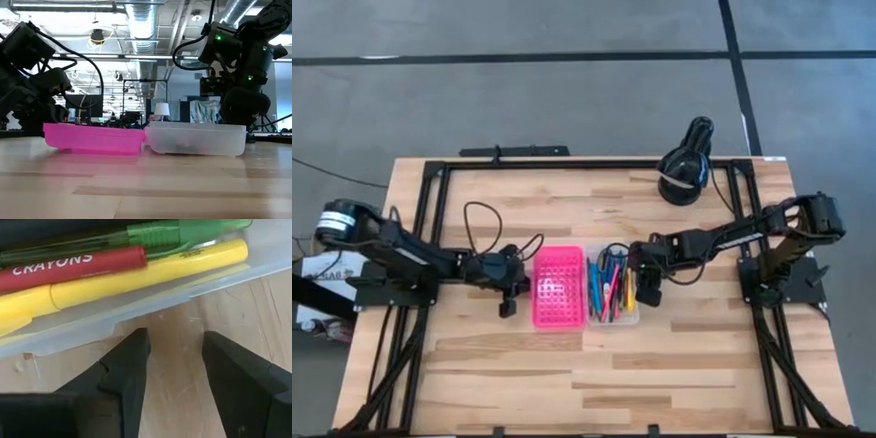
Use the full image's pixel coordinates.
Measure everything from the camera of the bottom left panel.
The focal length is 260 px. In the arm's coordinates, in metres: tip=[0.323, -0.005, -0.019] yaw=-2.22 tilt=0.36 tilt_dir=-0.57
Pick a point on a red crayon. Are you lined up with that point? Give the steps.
Red crayon: pixel (45, 271)
Spot straight below the gripper: (175, 338)
Error right in the image ≈ -0.047 m
Error up in the image ≈ 0.027 m
Image right, in the arm's axes = (cos(yaw), sin(yaw)) = (cos(-2.22), sin(-2.22)) = (-0.605, -0.797)
Image up, in the arm's axes = (-sin(yaw), cos(yaw)) = (0.797, -0.605)
Move = error right × image right + error up × image up = -0.047 × (-0.605, -0.797) + 0.027 × (0.797, -0.605) = (0.050, 0.021) m
New position = tip + move = (0.323, -0.005) + (0.050, 0.021) = (0.373, 0.016) m
Length of the move = √(0.050² + 0.021²) = 0.054 m
Lined up (within 0.02 m)? 0.054 ≥ 0.02, so no
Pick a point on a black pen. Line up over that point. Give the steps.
Black pen: pixel (52, 221)
Spot straight below the gripper: (175, 338)
Error right in the image ≈ -0.043 m
Error up in the image ≈ 0.044 m
Image right, in the arm's axes = (cos(yaw), sin(yaw)) = (cos(-2.22), sin(-2.22)) = (-0.605, -0.797)
Image up, in the arm's axes = (-sin(yaw), cos(yaw)) = (0.797, -0.605)
Move = error right × image right + error up × image up = -0.043 × (-0.605, -0.797) + 0.044 × (0.797, -0.605) = (0.061, 0.008) m
New position = tip + move = (0.323, -0.005) + (0.061, 0.008) = (0.384, 0.003) m
Length of the move = √(0.061² + 0.008²) = 0.062 m
Already lined up (within 0.02 m)? 0.062 ≥ 0.02, so no
